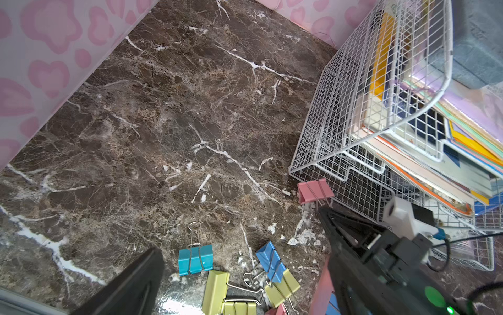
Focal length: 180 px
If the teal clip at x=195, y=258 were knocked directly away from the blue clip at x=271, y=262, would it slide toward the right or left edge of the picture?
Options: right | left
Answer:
left
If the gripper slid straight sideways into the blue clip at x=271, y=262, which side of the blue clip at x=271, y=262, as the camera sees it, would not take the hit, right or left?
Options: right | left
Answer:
right
